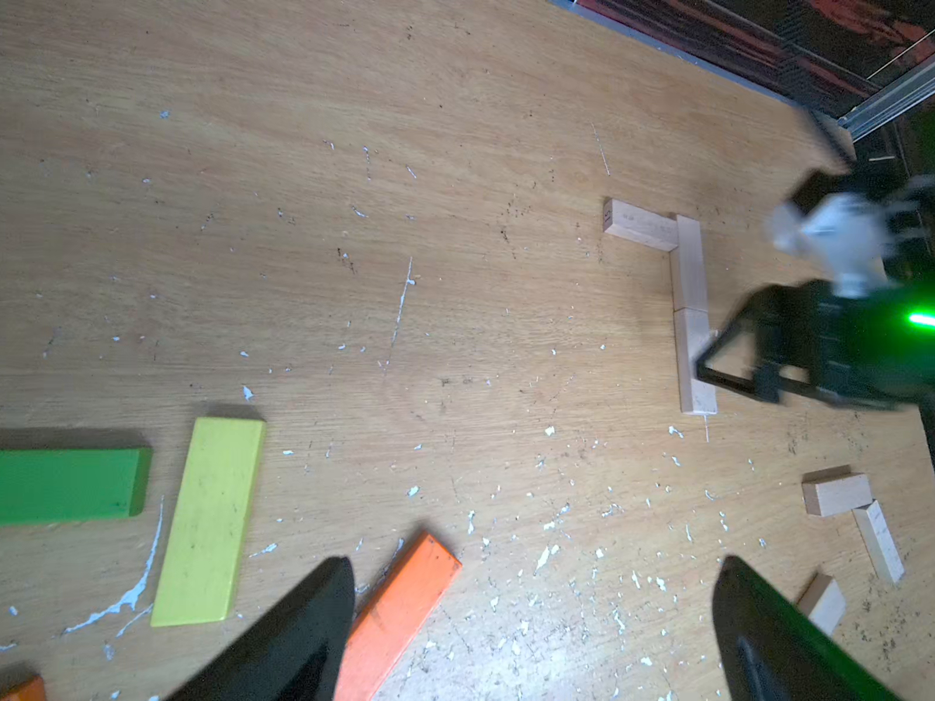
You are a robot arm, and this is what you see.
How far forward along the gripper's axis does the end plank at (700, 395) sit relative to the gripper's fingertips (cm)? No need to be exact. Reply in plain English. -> Looks like 23 cm.
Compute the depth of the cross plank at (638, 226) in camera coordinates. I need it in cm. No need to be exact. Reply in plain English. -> 36 cm, roughly.
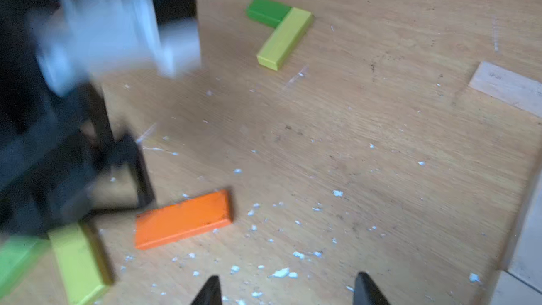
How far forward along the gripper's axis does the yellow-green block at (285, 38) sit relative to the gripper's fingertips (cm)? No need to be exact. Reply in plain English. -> Looks like 30 cm.
